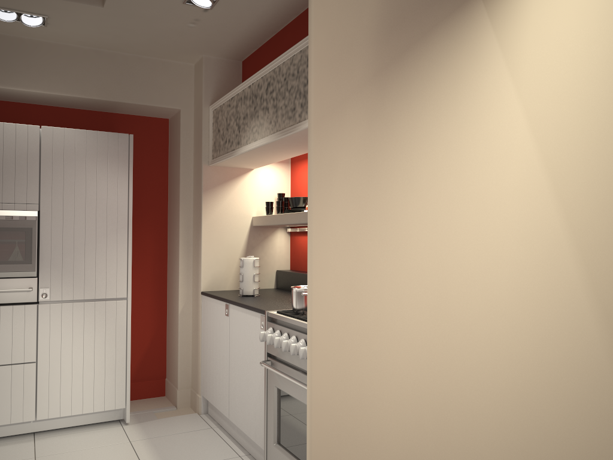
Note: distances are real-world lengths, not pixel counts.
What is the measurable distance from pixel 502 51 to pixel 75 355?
427 cm

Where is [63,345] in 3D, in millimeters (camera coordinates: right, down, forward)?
(-1790, 873, 3914)

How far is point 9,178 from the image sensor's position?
377cm

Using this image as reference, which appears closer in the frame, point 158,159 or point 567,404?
point 567,404

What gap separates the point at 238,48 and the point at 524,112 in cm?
440

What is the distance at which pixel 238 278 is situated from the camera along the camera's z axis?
4597mm

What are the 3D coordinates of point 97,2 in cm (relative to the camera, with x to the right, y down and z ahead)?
(-141, -150, 357)

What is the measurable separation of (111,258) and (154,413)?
4.59ft

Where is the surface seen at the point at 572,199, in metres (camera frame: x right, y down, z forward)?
(0.09, -0.01, 0.18)

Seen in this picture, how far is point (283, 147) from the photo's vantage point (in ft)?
11.8

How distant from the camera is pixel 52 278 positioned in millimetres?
3885

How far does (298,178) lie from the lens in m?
4.71

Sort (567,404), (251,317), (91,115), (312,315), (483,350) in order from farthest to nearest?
1. (91,115)
2. (251,317)
3. (312,315)
4. (483,350)
5. (567,404)

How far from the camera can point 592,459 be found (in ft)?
0.57

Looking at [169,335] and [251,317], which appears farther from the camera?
[169,335]

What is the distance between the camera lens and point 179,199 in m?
4.66

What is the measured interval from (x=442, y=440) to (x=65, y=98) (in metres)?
4.71

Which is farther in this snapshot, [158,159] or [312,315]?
[158,159]

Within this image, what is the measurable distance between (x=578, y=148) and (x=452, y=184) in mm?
61

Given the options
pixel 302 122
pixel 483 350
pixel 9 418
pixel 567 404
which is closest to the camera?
pixel 567 404

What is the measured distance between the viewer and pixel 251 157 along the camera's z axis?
4010 mm

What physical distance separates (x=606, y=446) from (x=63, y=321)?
4.24 meters

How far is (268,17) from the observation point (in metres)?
3.72
